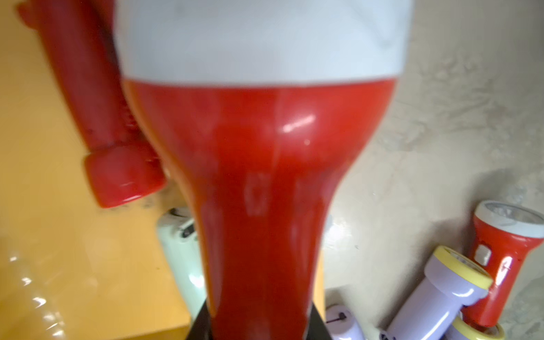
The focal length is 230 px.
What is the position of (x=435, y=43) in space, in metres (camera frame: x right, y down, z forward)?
(0.131, -0.095, 0.193)

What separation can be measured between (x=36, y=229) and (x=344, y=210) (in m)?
0.26

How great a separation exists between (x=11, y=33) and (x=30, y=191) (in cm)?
10.1

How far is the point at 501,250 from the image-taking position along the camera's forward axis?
0.22 metres

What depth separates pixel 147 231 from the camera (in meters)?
0.19

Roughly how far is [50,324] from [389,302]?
0.33 meters

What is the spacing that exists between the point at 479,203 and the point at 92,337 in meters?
0.39

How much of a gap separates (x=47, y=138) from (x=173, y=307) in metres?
0.16

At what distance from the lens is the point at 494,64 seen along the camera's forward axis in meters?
0.21

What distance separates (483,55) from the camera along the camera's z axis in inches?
7.96

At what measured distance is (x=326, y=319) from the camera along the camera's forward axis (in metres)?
0.23

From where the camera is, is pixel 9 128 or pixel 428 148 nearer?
pixel 9 128

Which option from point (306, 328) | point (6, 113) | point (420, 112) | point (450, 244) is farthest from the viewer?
point (450, 244)

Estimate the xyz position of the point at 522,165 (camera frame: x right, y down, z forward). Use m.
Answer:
(0.245, -0.004, 0.237)

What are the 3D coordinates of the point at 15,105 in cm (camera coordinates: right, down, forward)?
(-17.6, -4.1, 15.3)

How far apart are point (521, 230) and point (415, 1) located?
19.9cm

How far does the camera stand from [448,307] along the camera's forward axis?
0.23 meters

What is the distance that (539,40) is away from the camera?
0.680 ft

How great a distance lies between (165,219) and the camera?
16.8cm

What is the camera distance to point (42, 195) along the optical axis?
0.553 feet

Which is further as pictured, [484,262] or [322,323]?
[484,262]

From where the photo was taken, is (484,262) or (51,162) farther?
(484,262)

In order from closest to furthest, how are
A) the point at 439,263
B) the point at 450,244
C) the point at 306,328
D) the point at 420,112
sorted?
1. the point at 306,328
2. the point at 420,112
3. the point at 439,263
4. the point at 450,244
